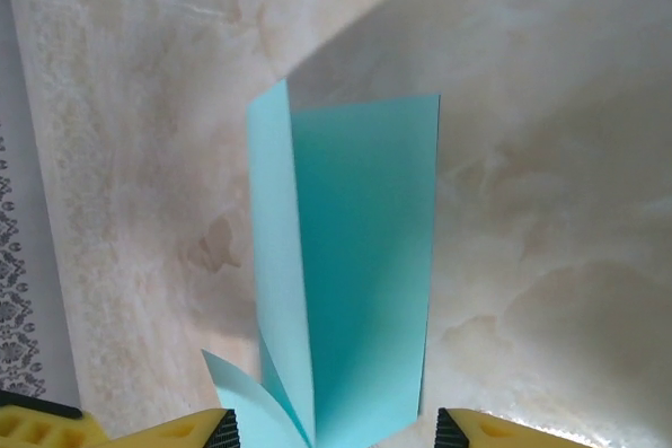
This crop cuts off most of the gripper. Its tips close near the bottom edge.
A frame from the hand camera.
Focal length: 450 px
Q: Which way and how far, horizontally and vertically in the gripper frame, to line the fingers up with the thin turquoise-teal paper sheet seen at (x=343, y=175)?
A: 0.1 inches to the right and 1.3 inches up.
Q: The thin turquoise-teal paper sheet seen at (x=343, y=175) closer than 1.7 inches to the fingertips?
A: No.
